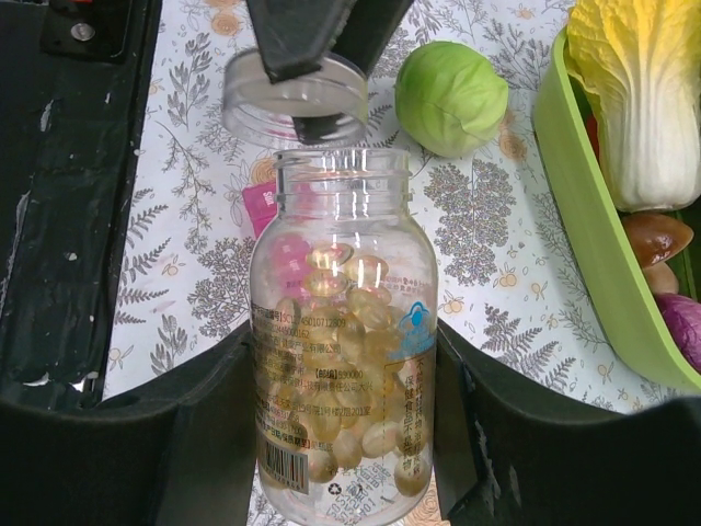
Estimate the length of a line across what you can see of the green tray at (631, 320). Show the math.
True size ≈ 28.1 cm
Edge pixels: (543, 78), (664, 383)
Size in pixels = sqrt((664 - 543)^2 + (383 - 78)^2) = 328 px
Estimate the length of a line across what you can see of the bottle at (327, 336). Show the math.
True size ≈ 4.7 cm
Edge pixels: (252, 336), (435, 336)
Size in pixels = 435 - 252 = 183 px
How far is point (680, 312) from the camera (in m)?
0.317
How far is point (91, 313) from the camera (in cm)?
31.9
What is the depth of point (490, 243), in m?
0.389
